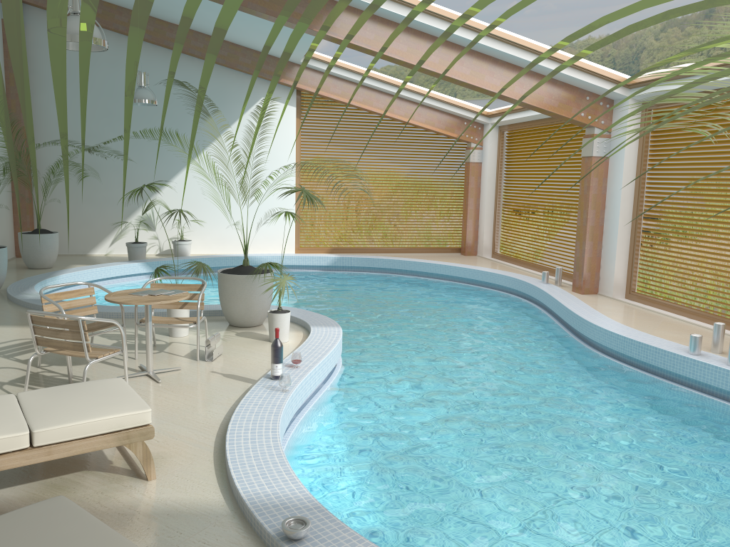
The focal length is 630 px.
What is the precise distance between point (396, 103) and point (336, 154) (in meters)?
1.82

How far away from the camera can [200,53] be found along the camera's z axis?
12995mm

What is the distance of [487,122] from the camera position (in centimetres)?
1428

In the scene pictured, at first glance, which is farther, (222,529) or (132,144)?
(132,144)

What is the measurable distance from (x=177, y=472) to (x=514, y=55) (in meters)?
7.42

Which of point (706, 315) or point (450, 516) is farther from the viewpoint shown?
point (706, 315)

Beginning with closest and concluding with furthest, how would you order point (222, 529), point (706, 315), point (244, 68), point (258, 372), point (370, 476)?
point (222, 529)
point (370, 476)
point (258, 372)
point (706, 315)
point (244, 68)

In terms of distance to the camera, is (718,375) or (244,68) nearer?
(718,375)

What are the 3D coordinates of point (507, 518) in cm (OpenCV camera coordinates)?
(87, 150, 386)

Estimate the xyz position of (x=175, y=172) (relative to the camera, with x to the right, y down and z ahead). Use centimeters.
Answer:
(-406, -218, 1354)

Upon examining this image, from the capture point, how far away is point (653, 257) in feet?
31.5

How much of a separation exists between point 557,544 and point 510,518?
1.10 ft

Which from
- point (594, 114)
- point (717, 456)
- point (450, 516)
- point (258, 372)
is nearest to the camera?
point (450, 516)

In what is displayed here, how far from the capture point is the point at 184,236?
13784 millimetres

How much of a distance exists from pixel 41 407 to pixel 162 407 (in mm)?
1287

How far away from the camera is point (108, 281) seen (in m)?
11.5

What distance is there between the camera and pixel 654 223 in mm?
17008

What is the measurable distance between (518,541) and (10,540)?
2595mm

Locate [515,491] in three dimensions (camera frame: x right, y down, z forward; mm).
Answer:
(999, 1448, 4189)

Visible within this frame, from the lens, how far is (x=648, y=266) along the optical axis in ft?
32.0

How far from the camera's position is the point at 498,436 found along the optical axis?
5.08 metres

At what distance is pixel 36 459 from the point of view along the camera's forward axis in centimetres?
331

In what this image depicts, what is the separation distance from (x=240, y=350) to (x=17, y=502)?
3155 millimetres
